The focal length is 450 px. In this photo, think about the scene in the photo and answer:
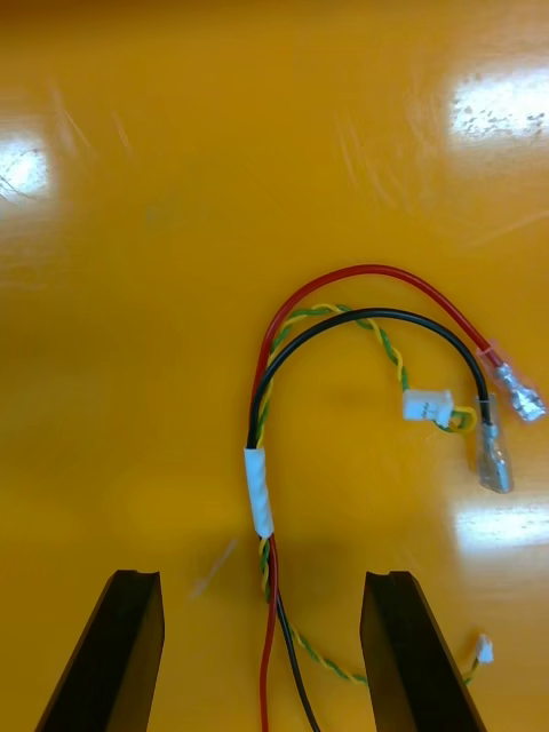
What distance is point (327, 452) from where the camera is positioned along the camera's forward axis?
110 mm

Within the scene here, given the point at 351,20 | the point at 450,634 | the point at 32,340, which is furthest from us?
the point at 450,634

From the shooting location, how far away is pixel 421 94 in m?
0.087

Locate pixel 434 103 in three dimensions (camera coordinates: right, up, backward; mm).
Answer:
(33, 51, -87)

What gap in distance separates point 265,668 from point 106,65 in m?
0.157

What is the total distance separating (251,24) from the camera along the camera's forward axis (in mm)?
84

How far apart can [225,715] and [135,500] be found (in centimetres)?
8.0

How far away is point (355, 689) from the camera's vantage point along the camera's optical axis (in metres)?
0.133

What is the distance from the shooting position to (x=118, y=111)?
89 mm

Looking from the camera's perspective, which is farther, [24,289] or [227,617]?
[227,617]

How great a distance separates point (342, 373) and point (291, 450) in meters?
0.023

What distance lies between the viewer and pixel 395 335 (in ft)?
0.331

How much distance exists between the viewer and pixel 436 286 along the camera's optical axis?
0.098m

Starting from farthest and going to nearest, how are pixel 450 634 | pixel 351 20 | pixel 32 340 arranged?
pixel 450 634, pixel 32 340, pixel 351 20

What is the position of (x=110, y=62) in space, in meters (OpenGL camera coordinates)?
(-0.030, 0.059, -0.087)

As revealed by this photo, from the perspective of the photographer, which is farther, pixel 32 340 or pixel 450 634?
pixel 450 634

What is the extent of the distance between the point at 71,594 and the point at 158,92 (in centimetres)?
12.9

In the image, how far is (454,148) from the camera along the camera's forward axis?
0.089 m

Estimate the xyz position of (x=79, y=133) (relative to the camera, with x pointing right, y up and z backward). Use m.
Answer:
(-0.038, 0.047, -0.091)

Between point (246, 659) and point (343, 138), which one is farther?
point (246, 659)

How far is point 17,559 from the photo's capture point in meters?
0.123

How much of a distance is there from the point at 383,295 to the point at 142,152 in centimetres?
5.9

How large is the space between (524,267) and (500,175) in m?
0.020
